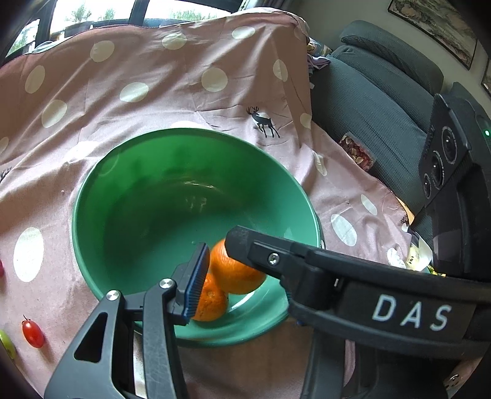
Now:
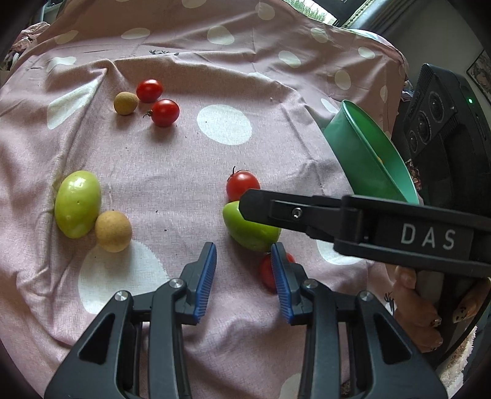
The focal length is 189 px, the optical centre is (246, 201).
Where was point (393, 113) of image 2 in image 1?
[304, 86]
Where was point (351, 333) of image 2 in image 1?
on the gripper
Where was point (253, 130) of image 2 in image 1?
[44, 251]
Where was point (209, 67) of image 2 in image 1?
[11, 193]
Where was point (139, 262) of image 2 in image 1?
out of view
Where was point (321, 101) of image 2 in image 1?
hidden
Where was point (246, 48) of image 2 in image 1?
[76, 114]
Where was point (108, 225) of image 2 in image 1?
out of view
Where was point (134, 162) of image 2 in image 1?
out of view
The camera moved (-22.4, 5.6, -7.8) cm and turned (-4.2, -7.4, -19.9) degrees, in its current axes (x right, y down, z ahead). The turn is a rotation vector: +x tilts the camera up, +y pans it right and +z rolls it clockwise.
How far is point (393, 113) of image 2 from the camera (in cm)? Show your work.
In image 1: (304, 86)
Lens distortion: too large to triangulate
Depth by eye ~ 50.8 cm
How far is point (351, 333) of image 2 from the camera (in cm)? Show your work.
In image 1: it moves with the camera, so can't triangulate
Depth by eye ~ 5.7 cm
